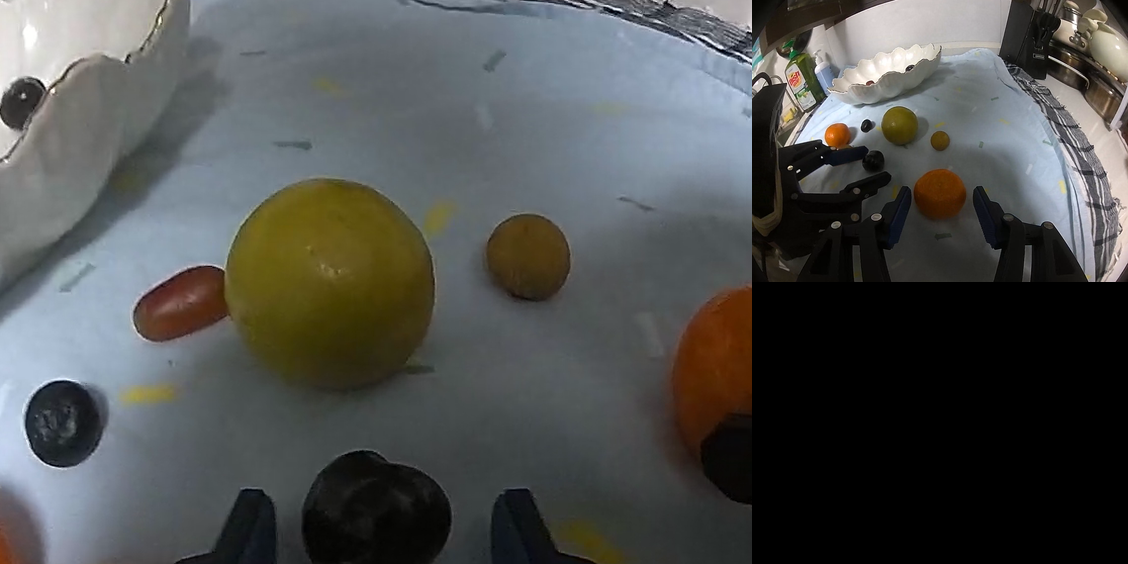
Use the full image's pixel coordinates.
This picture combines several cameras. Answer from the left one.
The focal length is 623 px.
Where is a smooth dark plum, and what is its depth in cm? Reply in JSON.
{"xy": [376, 520], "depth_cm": 11.0}
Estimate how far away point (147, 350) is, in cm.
16.6
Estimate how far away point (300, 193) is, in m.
0.135
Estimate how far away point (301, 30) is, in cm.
30.3
